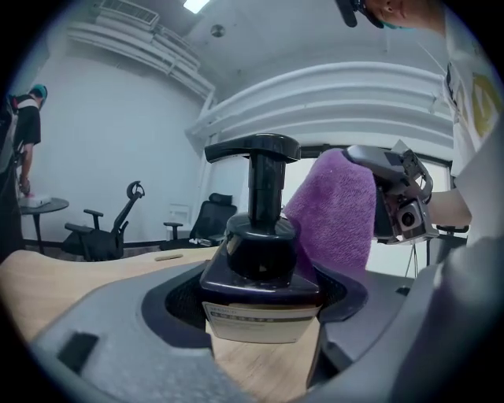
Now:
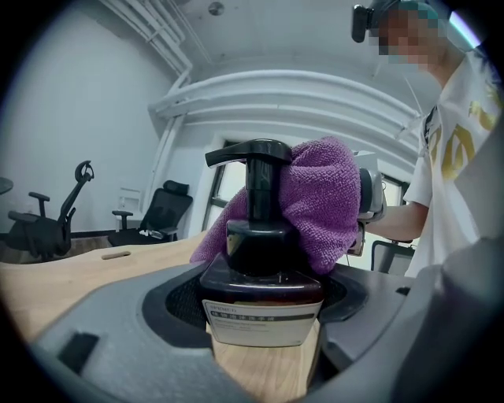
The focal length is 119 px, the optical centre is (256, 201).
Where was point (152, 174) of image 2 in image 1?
[198, 189]
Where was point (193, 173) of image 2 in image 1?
[235, 185]
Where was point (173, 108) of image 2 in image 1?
[207, 128]
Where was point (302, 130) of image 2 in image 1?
[335, 124]
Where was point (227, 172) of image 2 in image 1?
hidden
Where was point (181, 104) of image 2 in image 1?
[214, 123]
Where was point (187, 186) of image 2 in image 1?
[230, 197]
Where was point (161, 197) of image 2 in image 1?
[208, 208]
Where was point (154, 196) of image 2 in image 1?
[201, 208]
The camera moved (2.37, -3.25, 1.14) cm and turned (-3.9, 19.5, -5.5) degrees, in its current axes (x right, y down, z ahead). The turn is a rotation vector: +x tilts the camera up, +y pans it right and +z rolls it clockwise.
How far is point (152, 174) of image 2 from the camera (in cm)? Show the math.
Same point in image 1: (198, 189)
Lens distortion: too large to triangulate
Estimated depth ≈ 130.7 cm
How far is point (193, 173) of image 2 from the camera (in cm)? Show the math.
Same point in image 1: (235, 185)
Lens distortion: too large to triangulate
Estimated depth ≈ 138.5 cm
